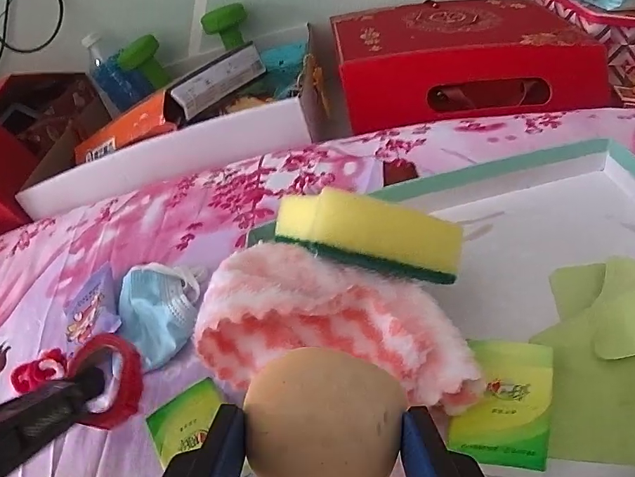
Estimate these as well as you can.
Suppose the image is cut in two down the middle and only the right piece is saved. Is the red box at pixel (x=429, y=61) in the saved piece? yes
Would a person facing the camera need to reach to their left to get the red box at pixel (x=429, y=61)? yes
